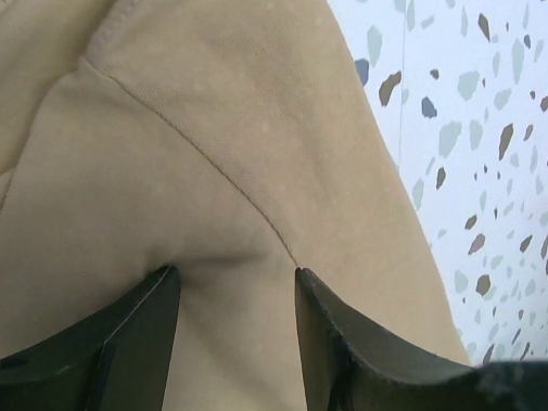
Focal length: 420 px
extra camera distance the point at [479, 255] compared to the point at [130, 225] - 159 millimetres
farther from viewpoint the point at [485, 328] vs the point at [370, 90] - The point at [485, 328]
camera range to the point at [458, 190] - 260 millimetres
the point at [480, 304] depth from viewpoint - 308 millimetres
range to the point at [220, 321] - 160 millimetres
